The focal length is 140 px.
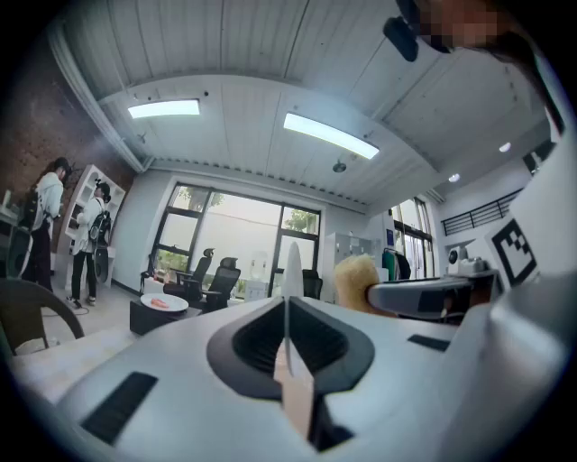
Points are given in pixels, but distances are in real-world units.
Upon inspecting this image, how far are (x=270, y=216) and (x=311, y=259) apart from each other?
1270 millimetres

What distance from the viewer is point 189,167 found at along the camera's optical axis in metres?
2.407

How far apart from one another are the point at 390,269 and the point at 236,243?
131.01 inches

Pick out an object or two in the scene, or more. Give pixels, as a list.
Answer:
- thin white blade [292, 272]

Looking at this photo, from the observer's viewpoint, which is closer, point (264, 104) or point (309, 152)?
point (264, 104)

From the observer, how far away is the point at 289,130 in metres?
1.670

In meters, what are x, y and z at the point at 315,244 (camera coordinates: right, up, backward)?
(0.612, -0.304, -2.884)

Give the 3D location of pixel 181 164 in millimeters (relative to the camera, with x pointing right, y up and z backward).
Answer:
(-2295, 1431, -2377)

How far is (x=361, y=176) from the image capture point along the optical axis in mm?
2281

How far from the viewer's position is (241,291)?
234.4 cm

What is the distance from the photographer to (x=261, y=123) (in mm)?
1592

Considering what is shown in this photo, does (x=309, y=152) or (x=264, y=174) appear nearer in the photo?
(x=309, y=152)

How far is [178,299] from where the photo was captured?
36.6cm

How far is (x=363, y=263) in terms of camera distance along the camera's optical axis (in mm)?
142

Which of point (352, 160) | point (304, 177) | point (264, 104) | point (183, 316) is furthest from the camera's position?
point (304, 177)

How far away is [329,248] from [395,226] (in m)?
2.383

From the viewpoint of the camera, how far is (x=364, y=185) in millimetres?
2477

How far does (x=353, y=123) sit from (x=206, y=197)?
303.7cm
